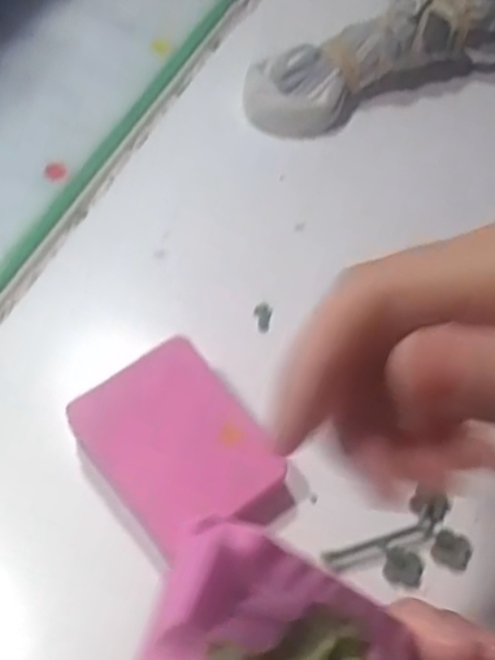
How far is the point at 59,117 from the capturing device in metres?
0.389

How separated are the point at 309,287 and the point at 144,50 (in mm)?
305

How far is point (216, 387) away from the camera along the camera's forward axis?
0.296 metres

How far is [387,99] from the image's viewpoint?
0.409 metres

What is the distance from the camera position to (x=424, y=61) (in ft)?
1.315

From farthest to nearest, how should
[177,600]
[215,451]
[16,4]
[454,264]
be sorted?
[16,4], [215,451], [454,264], [177,600]

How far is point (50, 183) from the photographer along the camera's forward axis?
1.214 feet

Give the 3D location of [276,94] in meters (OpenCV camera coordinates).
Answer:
(0.014, -0.112, 0.389)

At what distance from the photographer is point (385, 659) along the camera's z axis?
0.175m

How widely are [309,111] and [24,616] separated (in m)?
0.427

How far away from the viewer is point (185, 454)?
286mm

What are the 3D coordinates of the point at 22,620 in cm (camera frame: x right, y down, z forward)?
(-17.1, 22.2, 58.1)

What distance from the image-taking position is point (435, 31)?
389 millimetres

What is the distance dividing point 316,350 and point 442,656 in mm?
82

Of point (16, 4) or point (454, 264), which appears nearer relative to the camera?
point (454, 264)

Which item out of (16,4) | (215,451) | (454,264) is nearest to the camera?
(454,264)

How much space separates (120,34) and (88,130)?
73 millimetres

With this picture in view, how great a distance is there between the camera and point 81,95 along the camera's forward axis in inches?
15.54

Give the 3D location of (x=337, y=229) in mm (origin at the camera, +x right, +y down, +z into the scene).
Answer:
(73, -80, 643)

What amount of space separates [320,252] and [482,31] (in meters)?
0.282

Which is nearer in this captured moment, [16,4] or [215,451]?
[215,451]

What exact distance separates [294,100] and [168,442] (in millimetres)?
188
